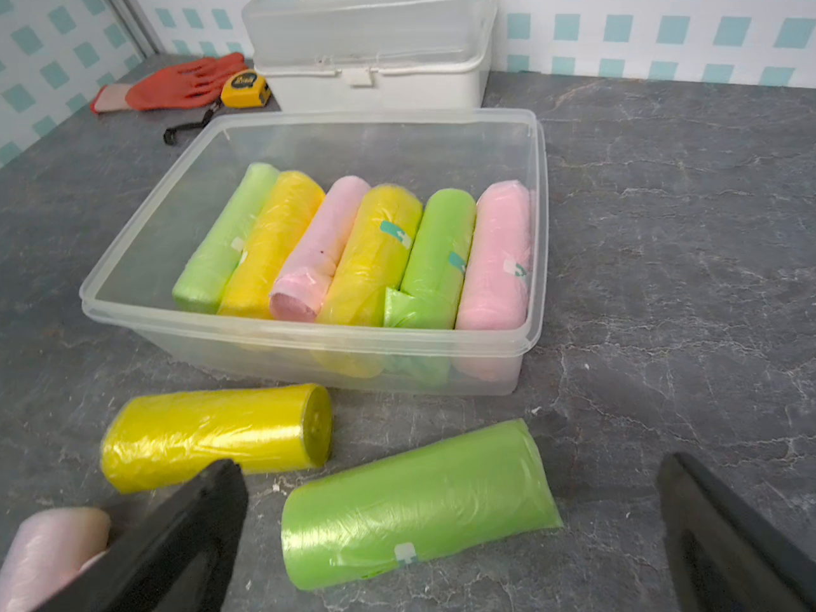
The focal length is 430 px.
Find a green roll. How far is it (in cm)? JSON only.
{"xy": [454, 495], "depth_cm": 22.7}
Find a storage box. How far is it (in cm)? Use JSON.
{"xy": [428, 151], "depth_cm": 38.7}
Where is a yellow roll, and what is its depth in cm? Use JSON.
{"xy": [267, 429], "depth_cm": 25.8}
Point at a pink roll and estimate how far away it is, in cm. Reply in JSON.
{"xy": [301, 286], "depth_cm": 30.9}
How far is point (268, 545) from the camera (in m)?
0.26
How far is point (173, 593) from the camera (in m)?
0.08
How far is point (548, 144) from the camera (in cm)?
46.3
